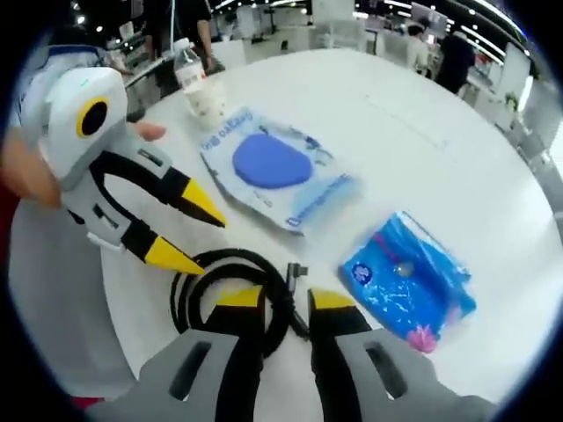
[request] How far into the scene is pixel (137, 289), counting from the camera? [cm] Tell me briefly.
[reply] The distance from the camera to pixel (137, 289) is 14.9 cm.
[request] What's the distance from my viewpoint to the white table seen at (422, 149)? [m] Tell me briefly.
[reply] The camera sees the white table seen at (422, 149) at a depth of 0.233 m.
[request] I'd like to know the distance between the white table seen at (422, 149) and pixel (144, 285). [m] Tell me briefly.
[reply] distance from the white table seen at (422, 149) to pixel (144, 285) is roughly 0.432 m
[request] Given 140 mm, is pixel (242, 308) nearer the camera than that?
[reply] Yes
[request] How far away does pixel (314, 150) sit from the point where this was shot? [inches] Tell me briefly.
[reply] The range from the camera to pixel (314, 150) is 8.9 in.
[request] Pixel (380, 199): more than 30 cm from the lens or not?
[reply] No
